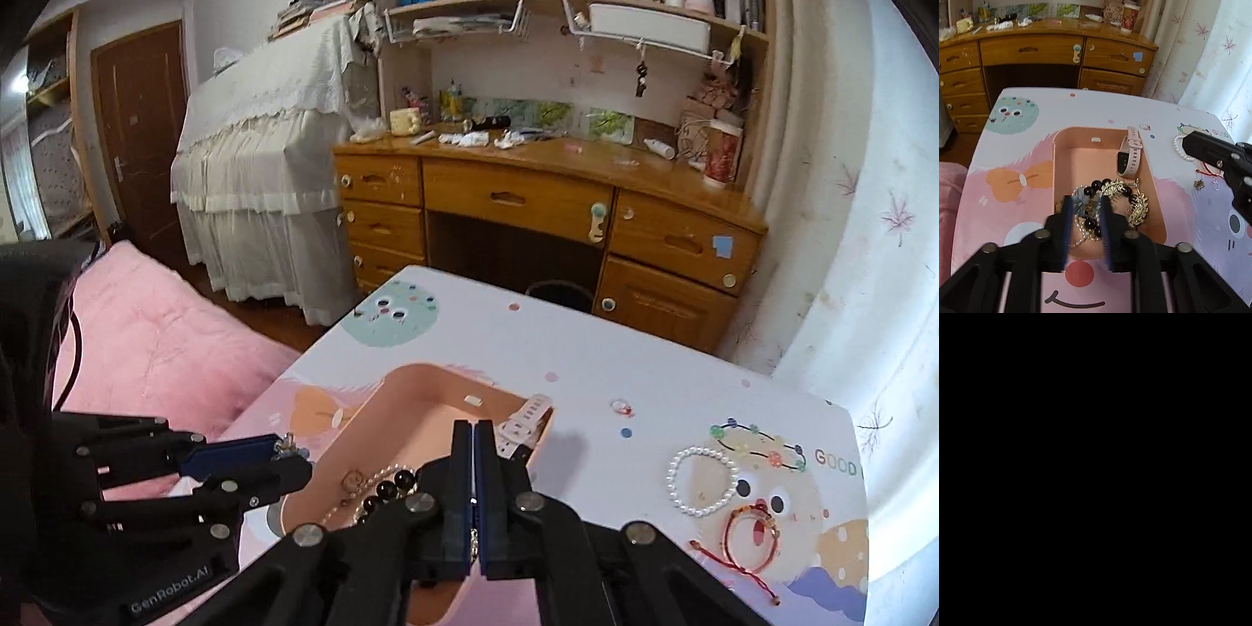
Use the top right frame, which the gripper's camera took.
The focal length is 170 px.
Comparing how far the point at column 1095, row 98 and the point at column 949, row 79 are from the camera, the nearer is the point at column 1095, row 98.
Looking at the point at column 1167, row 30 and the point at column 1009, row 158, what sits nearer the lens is the point at column 1009, row 158.
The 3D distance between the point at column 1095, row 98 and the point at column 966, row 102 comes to 84.7 centimetres.
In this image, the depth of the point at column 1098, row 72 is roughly 76.2 centimetres.
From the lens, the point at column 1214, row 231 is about 23.4 centimetres away.
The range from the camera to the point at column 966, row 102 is 76.5 centimetres.
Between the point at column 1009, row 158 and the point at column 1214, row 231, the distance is 36.9 centimetres.
